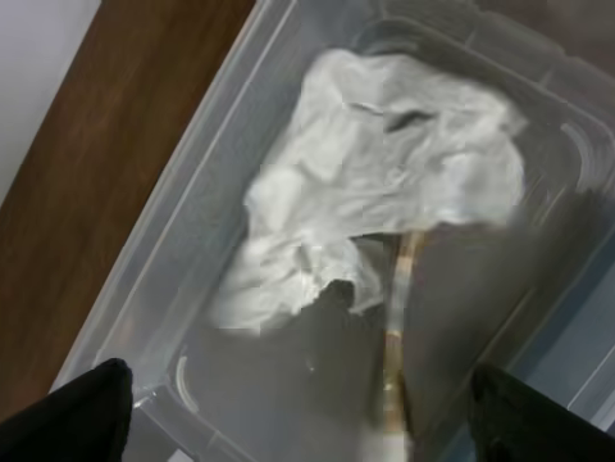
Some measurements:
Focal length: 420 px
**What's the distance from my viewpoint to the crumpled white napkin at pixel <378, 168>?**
It's about 22.4 cm away.

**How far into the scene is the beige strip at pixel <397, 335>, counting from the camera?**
24.2 cm or so.

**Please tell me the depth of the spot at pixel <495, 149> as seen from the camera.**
The depth is 21.1 cm.

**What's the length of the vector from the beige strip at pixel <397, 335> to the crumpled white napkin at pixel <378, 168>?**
approx 9.6 cm

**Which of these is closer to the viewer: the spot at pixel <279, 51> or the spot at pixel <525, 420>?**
The spot at pixel <525, 420> is nearer.

